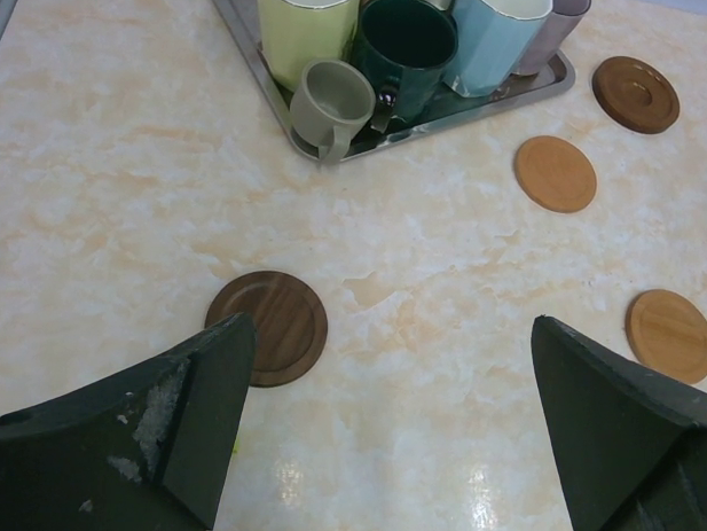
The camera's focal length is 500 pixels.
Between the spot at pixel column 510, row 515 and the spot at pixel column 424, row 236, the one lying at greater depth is the spot at pixel column 424, row 236.
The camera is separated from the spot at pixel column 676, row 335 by 43.3 centimetres.
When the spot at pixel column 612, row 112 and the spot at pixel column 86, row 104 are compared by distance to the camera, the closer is the spot at pixel column 86, row 104.
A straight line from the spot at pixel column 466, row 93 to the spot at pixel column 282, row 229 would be 24.4 centimetres long.
